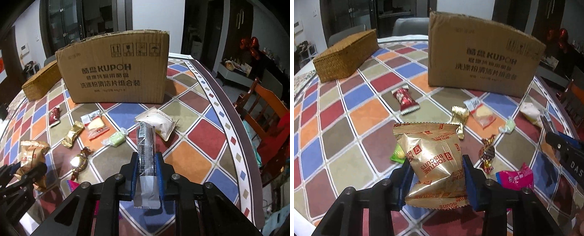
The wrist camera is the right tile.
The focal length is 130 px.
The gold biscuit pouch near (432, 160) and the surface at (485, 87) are 22 centimeters apart.
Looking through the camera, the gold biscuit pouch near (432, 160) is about 9 centimeters away.
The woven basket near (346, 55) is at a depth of 26 centimeters.
